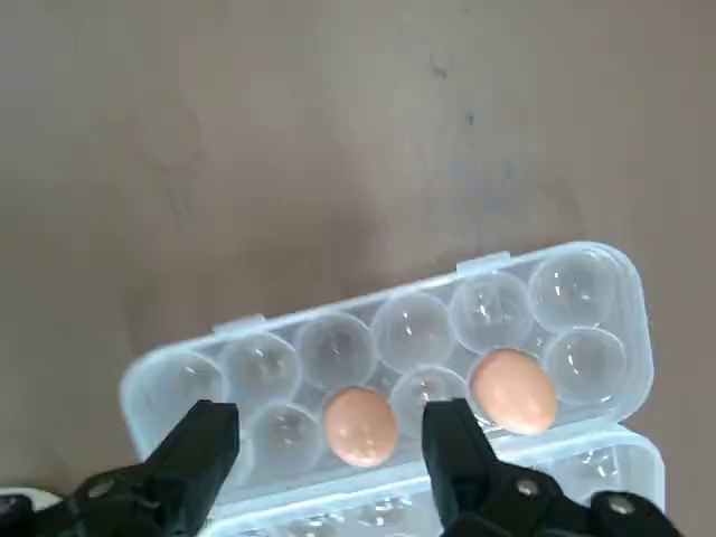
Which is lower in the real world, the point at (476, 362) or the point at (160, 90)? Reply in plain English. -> It's the point at (160, 90).
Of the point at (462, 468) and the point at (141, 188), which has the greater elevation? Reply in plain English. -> The point at (462, 468) is higher.
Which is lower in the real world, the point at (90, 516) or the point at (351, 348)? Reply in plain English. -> The point at (351, 348) is lower.
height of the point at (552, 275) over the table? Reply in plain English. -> It's 15 mm up.
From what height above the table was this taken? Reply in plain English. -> It's 274 mm up.
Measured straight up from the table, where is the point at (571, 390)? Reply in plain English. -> It's 20 mm up.
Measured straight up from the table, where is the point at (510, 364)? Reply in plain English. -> Its height is 33 mm.
